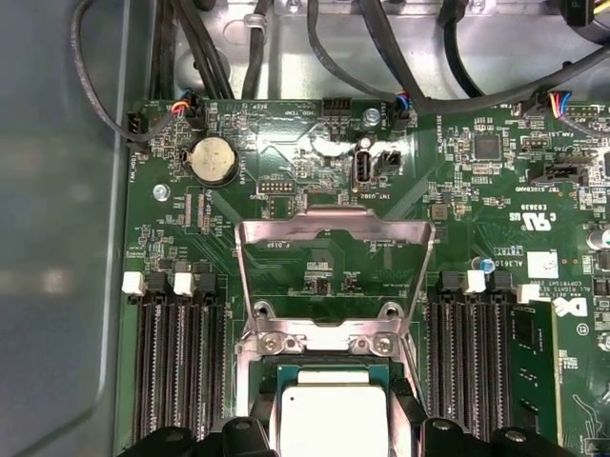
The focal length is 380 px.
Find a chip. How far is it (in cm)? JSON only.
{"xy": [486, 143], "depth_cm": 16.9}
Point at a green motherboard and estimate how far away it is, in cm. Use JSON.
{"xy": [511, 188], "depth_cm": 16.7}
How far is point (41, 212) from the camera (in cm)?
12.1
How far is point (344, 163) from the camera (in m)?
0.17
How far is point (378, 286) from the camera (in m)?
0.16
